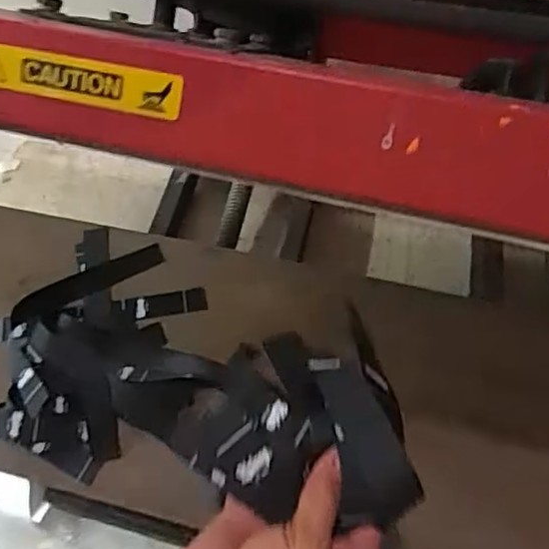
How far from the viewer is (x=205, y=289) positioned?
661 mm

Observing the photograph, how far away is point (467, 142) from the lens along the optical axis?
27.1 centimetres

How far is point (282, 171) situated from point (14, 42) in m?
0.14

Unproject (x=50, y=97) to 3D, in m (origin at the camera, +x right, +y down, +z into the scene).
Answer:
(-0.108, -0.086, 0.291)

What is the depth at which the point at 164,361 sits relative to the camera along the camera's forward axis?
0.62 metres

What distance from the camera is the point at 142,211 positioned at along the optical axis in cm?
87.9

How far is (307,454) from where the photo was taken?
0.38m

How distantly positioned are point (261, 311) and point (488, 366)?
216 mm

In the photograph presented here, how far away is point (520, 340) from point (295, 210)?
12.93 inches

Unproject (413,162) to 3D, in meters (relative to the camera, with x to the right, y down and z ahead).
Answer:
(0.059, -0.050, 0.278)

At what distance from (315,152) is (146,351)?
391 mm

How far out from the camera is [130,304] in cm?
65.3

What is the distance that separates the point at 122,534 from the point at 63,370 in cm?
54.4

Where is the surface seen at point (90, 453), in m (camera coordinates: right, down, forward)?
(-0.166, 0.155, 0.579)

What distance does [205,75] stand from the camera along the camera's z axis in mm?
278

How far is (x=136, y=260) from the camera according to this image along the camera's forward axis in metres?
0.68

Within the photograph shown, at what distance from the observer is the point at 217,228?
0.81 m
